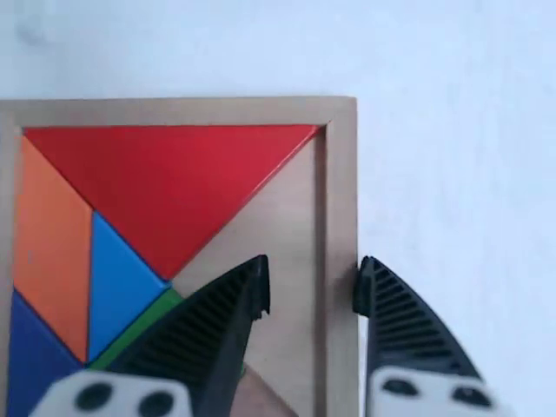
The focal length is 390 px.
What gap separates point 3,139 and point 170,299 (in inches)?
3.25

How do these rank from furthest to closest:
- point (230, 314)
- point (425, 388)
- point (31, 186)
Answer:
1. point (31, 186)
2. point (230, 314)
3. point (425, 388)

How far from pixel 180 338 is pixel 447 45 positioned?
136mm

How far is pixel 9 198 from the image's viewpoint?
0.138 meters

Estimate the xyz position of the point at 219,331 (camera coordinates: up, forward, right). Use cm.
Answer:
(-2.9, 9.4, -1.6)

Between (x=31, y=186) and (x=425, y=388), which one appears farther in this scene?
(x=31, y=186)

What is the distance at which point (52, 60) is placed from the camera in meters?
0.145

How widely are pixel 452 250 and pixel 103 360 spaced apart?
0.422 feet

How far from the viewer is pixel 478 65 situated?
14.6 cm

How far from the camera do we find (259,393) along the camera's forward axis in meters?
0.138

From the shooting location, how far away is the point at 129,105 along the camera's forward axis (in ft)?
0.456

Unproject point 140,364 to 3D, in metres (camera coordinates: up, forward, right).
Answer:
(-0.033, 0.084, -0.031)

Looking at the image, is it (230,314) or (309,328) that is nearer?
(230,314)

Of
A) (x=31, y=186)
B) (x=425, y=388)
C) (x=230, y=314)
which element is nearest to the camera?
(x=425, y=388)

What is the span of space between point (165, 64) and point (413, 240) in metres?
0.112

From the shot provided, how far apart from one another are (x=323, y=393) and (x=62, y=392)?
91 mm

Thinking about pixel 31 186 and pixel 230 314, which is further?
pixel 31 186

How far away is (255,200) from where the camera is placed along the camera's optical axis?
141 mm

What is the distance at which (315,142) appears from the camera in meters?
0.141

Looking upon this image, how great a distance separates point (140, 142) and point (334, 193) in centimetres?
7.1

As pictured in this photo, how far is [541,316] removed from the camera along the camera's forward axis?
143 mm

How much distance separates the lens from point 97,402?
0.236 ft

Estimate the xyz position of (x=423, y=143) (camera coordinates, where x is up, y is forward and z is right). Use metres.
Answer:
(0.024, 0.145, 0.050)
